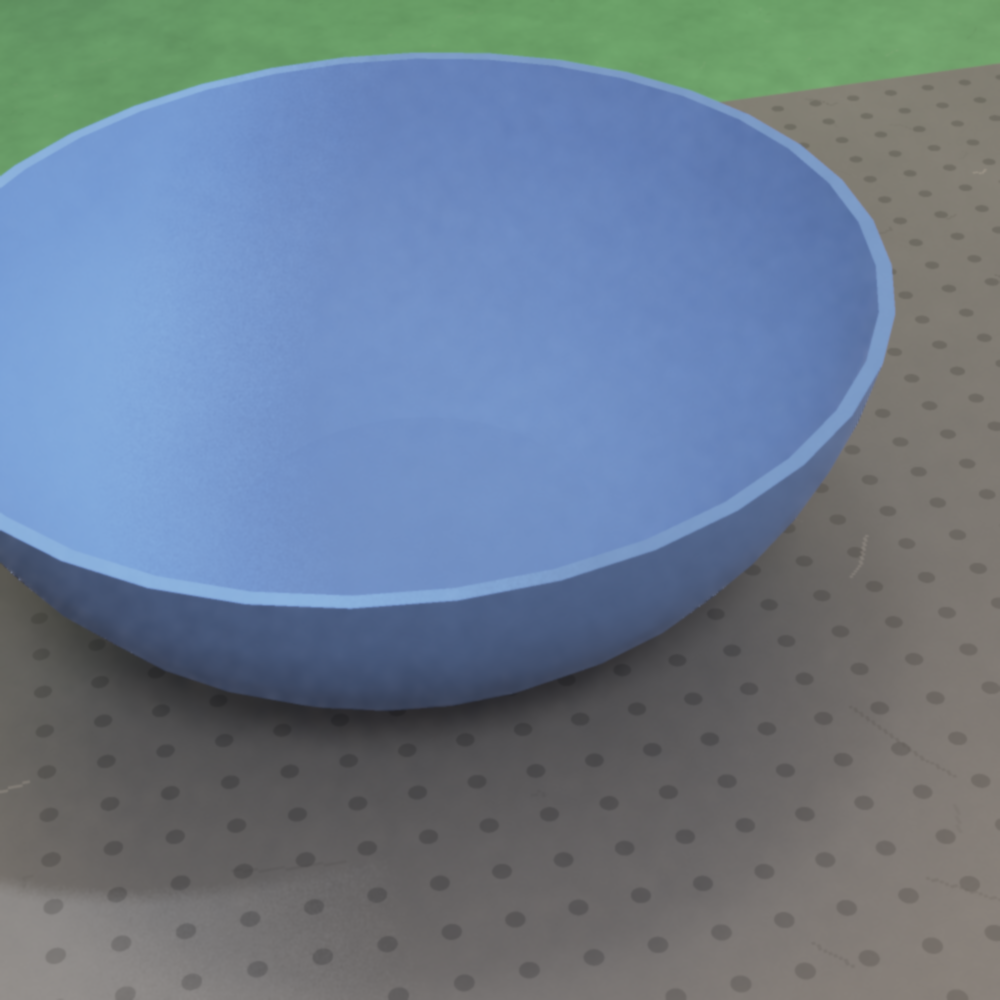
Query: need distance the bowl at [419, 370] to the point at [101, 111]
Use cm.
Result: 166.7
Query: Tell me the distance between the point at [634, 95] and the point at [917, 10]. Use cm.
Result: 180.2
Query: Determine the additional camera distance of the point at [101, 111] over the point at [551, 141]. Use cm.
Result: 158.6
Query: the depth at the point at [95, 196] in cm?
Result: 45.1
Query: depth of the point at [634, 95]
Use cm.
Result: 45.7
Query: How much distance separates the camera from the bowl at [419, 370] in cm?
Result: 47.4
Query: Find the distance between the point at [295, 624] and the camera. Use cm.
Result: 32.5
